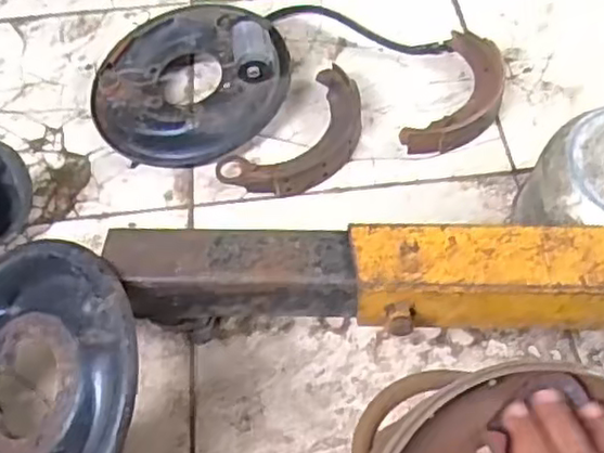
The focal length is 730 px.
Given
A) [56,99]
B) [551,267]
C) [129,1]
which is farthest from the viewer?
[129,1]

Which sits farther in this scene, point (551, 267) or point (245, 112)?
point (245, 112)

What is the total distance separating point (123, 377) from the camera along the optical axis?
1.967ft

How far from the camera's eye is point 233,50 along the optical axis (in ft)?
3.10

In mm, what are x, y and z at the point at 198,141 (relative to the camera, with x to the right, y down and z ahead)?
(-131, -108, 927)

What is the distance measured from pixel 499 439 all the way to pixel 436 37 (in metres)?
0.75

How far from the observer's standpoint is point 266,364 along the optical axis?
77.3 cm

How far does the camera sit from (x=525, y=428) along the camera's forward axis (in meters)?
0.40

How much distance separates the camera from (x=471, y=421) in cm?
40.3

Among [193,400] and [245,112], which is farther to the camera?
[245,112]

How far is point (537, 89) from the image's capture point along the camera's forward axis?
0.98 meters

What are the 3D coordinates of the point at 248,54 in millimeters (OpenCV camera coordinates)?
(-67, -218, 925)

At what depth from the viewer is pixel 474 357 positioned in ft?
2.50

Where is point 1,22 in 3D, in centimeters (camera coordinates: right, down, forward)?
(-45.7, -31.1, 111.5)

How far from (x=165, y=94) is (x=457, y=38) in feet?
1.35

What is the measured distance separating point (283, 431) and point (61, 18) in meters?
0.73

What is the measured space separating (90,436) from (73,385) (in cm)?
4.8

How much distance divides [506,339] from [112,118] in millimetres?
570

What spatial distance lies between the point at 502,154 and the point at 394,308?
36.1 centimetres

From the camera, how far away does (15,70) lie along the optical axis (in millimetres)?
1049

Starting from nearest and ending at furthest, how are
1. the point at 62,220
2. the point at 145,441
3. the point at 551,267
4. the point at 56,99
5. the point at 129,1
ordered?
the point at 551,267 < the point at 145,441 < the point at 62,220 < the point at 56,99 < the point at 129,1

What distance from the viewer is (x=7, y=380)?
0.77m

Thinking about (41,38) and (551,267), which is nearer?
(551,267)
